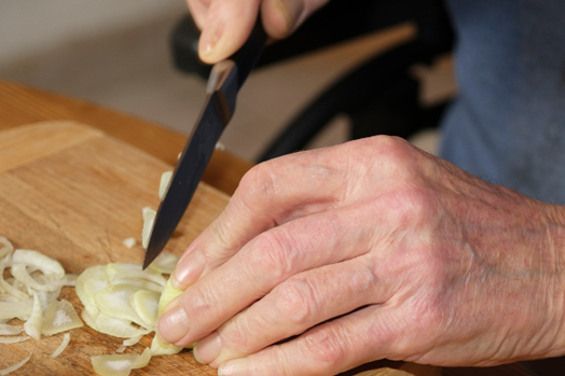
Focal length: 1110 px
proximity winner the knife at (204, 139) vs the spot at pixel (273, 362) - The spot at pixel (273, 362)
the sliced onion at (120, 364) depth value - 481mm
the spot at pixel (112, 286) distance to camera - 514mm
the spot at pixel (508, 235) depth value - 487mm
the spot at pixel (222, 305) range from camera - 469mm
